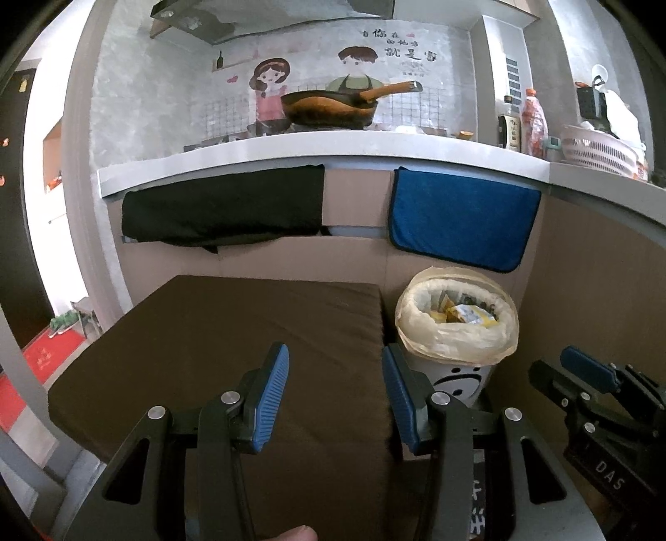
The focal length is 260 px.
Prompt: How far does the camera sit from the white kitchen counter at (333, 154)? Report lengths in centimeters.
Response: It's about 47.3cm away.

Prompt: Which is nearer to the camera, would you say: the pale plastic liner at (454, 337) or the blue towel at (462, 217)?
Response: The pale plastic liner is nearer.

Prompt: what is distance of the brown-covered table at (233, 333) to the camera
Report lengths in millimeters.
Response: Approximately 430mm.

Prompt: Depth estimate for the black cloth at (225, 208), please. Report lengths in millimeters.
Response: 551mm from the camera.

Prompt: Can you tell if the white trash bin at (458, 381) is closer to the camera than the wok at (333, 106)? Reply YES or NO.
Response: YES.

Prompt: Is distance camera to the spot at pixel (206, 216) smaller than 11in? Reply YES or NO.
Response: NO.

